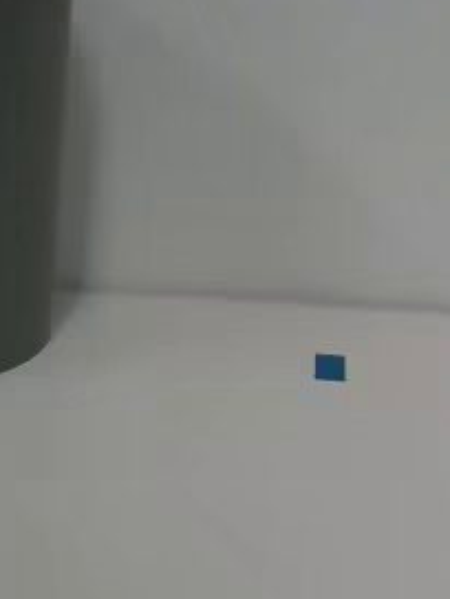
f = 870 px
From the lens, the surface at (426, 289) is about 63.0 cm away.
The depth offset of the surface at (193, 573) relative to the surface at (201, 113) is -24.3 cm.
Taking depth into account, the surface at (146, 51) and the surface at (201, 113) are 5.3 cm apart.
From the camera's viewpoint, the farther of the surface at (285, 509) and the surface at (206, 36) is the surface at (206, 36).
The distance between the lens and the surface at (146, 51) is 57.4 cm.
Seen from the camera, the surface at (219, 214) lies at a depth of 61.5 cm.
